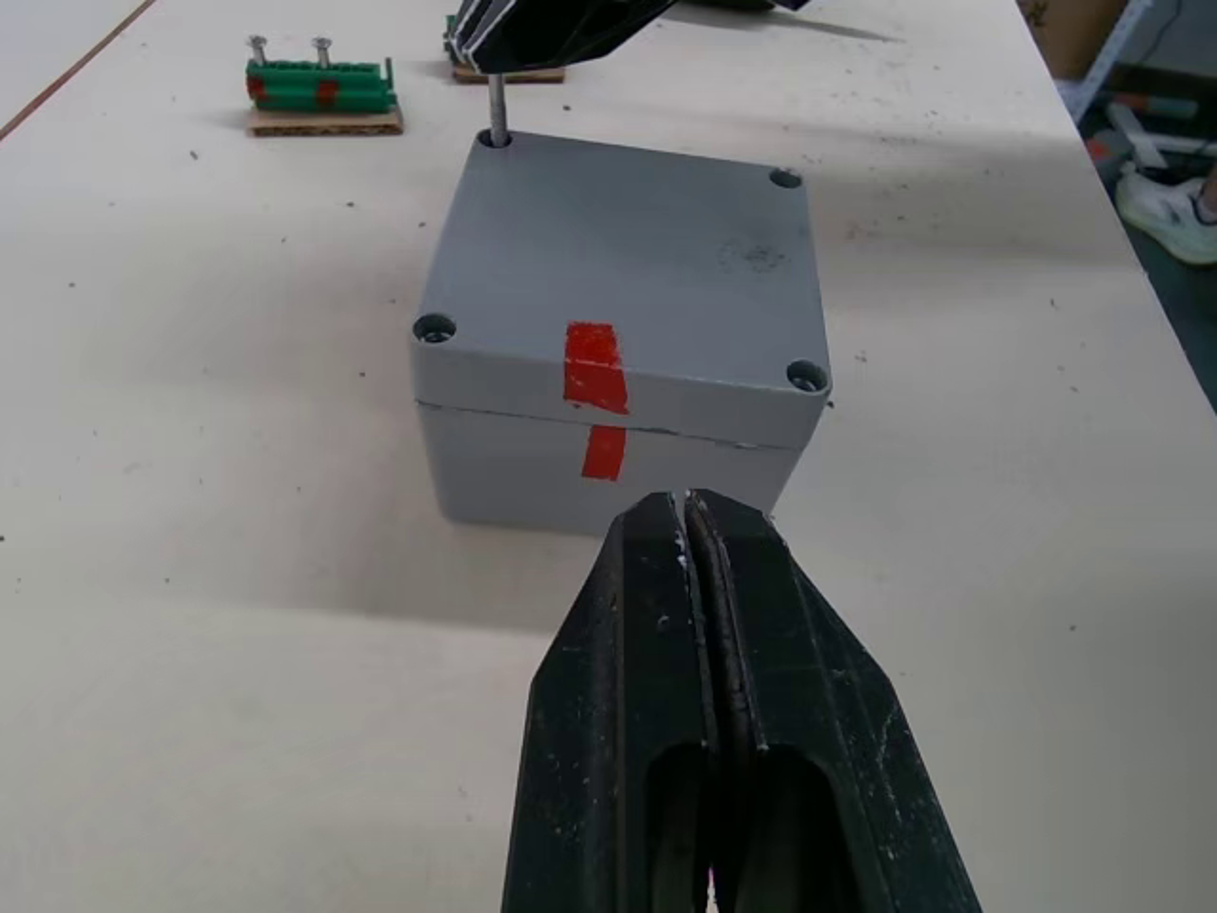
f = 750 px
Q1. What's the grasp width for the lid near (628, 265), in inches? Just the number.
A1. 3.0

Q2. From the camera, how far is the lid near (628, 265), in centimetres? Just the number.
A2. 14.8

